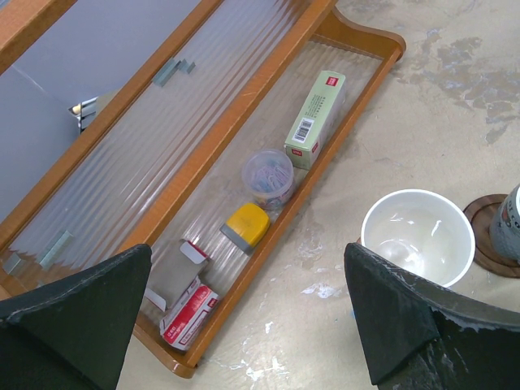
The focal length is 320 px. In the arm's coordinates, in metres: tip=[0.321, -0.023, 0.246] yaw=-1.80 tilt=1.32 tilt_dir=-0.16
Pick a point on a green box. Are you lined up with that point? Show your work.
Green box: pixel (307, 137)
Spot straight below the gripper: (307, 312)
Error right in the picture ≈ 0.020 m
Error up in the picture ≈ 0.184 m
Picture right, in the arm's axes = (cos(yaw), sin(yaw)) = (cos(-1.80), sin(-1.80)) = (-0.227, -0.974)
Picture up, in the arm's axes = (-sin(yaw), cos(yaw)) = (0.974, -0.227)
Move = error right × picture right + error up × picture up = 0.020 × (-0.227, -0.974) + 0.184 × (0.974, -0.227) = (0.175, -0.061) m
Target = tip + move = (0.321, -0.023) + (0.175, -0.061) = (0.496, -0.084) m
Length of the move = √(0.175² + (-0.061)²) = 0.185 m
Lined up (within 0.02 m)? 0.185 ≥ 0.02, so no
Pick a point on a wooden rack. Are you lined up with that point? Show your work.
Wooden rack: pixel (327, 28)
Spot straight below the gripper: (307, 312)
Error right in the picture ≈ 0.063 m
Error up in the picture ≈ 0.390 m
Picture right, in the arm's axes = (cos(yaw), sin(yaw)) = (cos(-1.80), sin(-1.80)) = (-0.227, -0.974)
Picture up, in the arm's axes = (-sin(yaw), cos(yaw)) = (0.974, -0.227)
Move = error right × picture right + error up × picture up = 0.063 × (-0.227, -0.974) + 0.390 × (0.974, -0.227) = (0.366, -0.150) m
Target = tip + move = (0.321, -0.023) + (0.366, -0.150) = (0.687, -0.173) m
Length of the move = √(0.366² + (-0.150)²) = 0.396 m
Lined up (within 0.02 m)? 0.396 ≥ 0.02, so no
